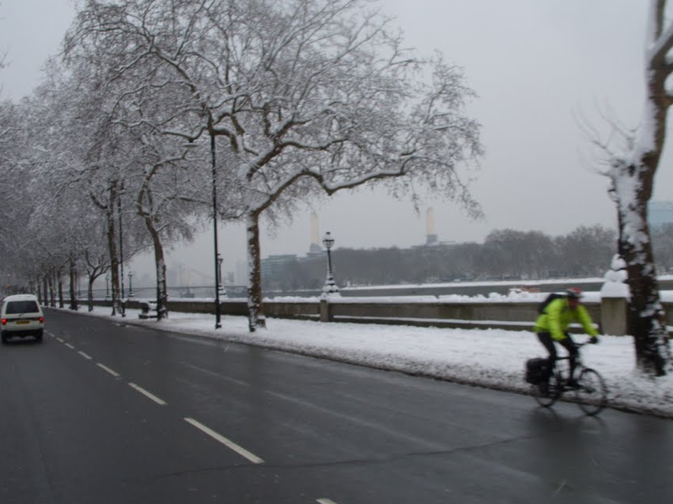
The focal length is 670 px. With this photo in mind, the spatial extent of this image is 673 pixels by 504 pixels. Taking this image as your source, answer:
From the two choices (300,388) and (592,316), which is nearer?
(300,388)

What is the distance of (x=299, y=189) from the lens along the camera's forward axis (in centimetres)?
3076

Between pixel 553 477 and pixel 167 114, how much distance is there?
82.6ft

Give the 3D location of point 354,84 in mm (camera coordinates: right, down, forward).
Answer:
(722, -6565, 26086)

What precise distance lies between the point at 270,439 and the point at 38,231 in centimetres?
4673

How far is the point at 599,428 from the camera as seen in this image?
8.82 m

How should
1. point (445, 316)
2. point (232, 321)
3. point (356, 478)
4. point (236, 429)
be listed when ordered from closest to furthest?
point (356, 478) → point (236, 429) → point (445, 316) → point (232, 321)

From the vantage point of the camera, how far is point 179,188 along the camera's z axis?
3589 cm

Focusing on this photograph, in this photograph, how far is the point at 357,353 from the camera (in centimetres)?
1789

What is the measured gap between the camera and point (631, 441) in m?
8.03

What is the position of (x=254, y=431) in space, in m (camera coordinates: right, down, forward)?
(-1.09, 2.38, 8.97)

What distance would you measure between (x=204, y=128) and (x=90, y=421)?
19.4m

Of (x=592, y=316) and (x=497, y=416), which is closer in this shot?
(x=497, y=416)

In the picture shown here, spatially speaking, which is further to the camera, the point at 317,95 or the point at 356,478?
the point at 317,95

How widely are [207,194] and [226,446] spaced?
28.0 m

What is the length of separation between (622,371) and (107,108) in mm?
21711

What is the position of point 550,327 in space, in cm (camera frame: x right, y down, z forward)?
(310, 110, 973)

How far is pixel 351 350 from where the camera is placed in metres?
18.6

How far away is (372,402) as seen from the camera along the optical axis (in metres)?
11.2

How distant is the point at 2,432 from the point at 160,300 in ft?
103

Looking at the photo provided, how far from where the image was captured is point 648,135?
462 inches

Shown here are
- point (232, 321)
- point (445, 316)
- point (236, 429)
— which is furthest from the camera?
point (232, 321)

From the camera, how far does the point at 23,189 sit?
1793 inches
